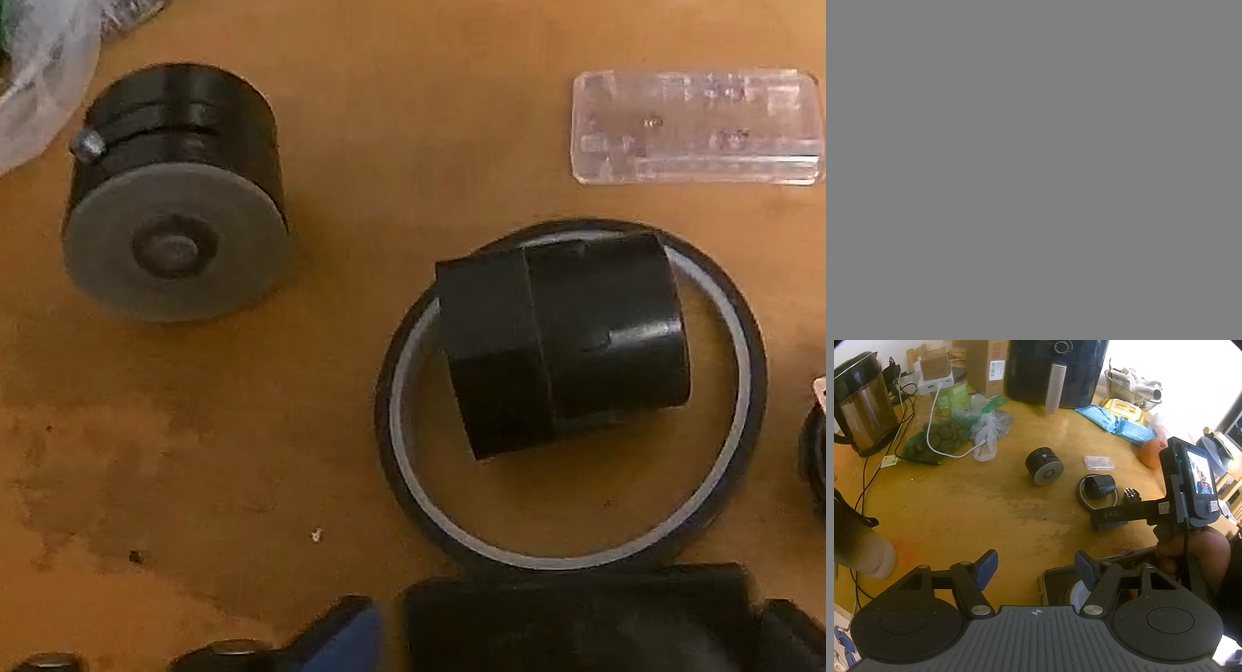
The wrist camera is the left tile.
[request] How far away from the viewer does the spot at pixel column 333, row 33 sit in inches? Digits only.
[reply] 10.8
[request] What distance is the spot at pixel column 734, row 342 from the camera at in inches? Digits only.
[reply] 6.9
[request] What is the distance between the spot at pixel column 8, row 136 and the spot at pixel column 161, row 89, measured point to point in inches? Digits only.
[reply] 5.4
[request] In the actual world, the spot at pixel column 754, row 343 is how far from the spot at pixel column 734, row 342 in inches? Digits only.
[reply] 0.2
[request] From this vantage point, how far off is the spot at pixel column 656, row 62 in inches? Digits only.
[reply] 9.1
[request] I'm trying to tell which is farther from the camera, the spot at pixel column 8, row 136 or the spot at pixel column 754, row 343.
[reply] spot at pixel column 8, row 136
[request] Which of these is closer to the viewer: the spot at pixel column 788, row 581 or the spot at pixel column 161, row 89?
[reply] spot at pixel column 788, row 581
